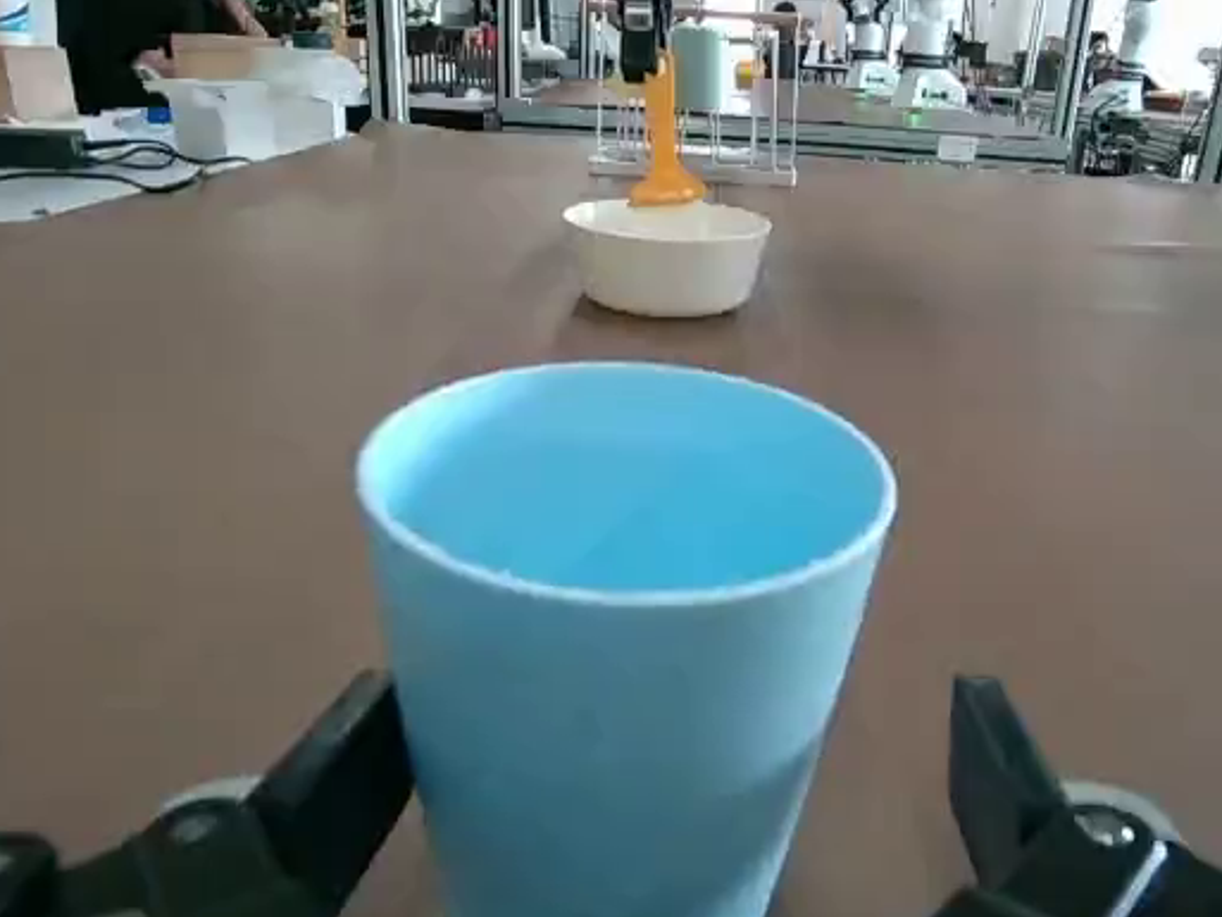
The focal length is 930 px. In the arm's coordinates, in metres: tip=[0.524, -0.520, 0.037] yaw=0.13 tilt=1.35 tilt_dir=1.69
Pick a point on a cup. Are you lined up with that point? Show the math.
Cup: pixel (622, 634)
Where the gripper would land if it went straight down: (679, 876)
Gap right in the picture ≈ -0.005 m
Gap up in the picture ≈ -0.042 m (measured in the arm's xy plane; from this camera angle, the point appears above the landing spot)
Picture right, in the arm's axes = (cos(yaw), sin(yaw)) = (cos(0.13), sin(0.13)) = (0.992, 0.130)
Picture up, in the arm's axes = (-sin(yaw), cos(yaw)) = (-0.130, 0.992)
Move = gap right * picture right + gap up * picture up = -0.005 * (0.992, 0.130) + (-0.042) * (-0.130, 0.992) = (0.001, -0.042) m
Goal = tip + move = (0.524, -0.520) + (0.001, -0.042) = (0.525, -0.562) m
Distance to move = sqrt(0.001^2 + (-0.042)^2) = 0.042 m
Lined up (within 0.02 m)? 0.042 >= 0.02, so no
